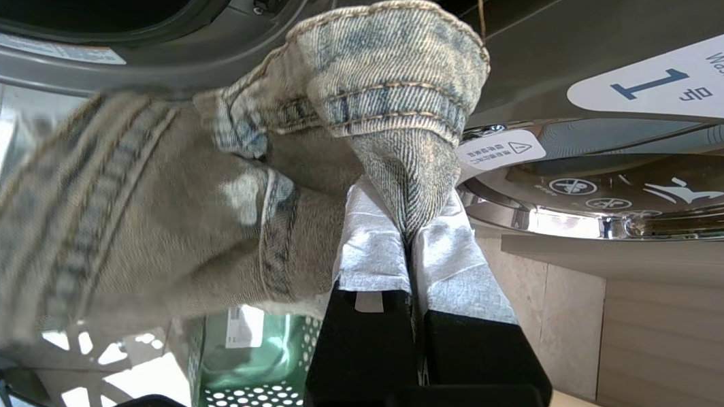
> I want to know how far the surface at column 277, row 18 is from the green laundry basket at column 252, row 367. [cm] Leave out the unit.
72
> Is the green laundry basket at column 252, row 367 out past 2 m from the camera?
no
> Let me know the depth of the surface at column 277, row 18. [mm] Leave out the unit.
363
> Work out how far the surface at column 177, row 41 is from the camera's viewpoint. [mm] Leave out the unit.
397
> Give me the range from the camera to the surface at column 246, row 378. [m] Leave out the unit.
0.88
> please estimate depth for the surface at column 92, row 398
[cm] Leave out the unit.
72
